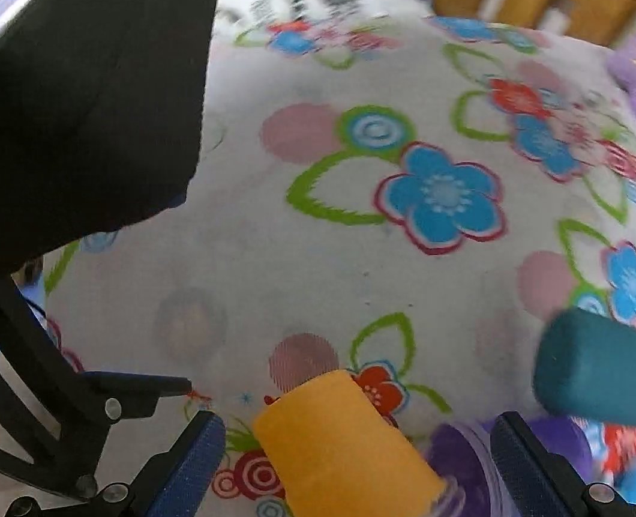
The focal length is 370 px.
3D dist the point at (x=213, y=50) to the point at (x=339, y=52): 11 cm
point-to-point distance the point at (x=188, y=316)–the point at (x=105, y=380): 10 cm
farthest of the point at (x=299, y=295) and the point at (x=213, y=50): the point at (x=213, y=50)
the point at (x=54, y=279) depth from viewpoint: 21 cm
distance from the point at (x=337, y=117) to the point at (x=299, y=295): 14 cm
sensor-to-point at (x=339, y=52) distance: 29 cm
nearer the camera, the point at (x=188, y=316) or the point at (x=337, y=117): the point at (x=188, y=316)
